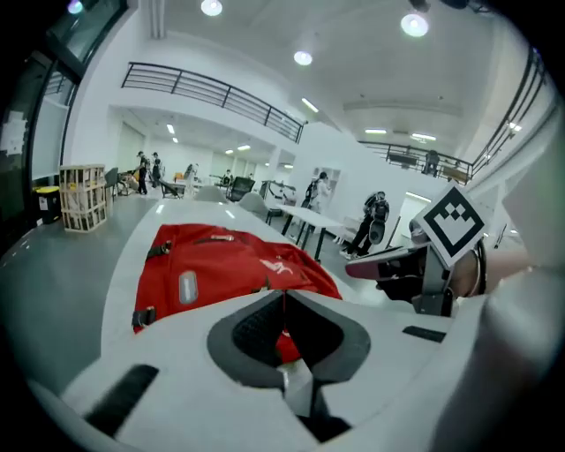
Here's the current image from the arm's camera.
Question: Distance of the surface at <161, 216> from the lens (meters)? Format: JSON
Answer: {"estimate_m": 0.50}

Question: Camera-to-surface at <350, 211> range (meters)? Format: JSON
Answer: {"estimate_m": 3.28}

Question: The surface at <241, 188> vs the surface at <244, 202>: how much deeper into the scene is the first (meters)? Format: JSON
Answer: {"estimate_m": 1.10}

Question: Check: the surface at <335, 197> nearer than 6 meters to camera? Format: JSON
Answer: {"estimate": true}

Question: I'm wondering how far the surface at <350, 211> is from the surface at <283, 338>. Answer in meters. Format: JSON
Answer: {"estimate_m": 3.61}

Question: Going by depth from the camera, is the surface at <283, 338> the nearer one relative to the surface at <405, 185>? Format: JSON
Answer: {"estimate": true}

